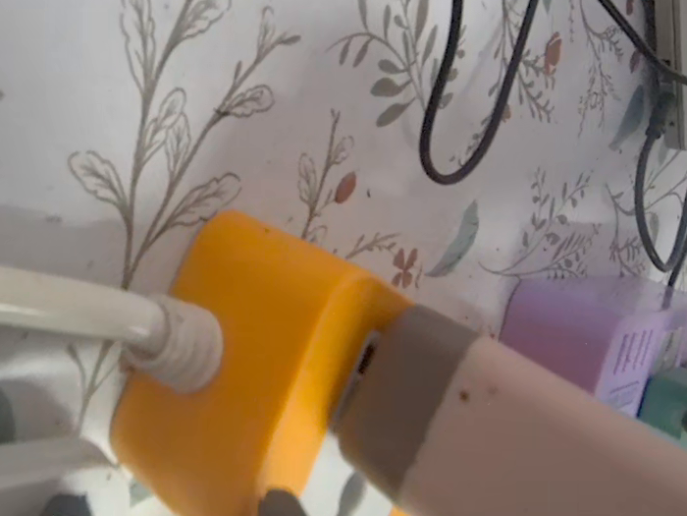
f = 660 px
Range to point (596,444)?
around 10.0 cm

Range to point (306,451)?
around 10.3 cm

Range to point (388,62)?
around 13.4 cm

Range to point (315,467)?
around 10.8 cm

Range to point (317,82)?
around 11.9 cm

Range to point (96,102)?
around 8.5 cm

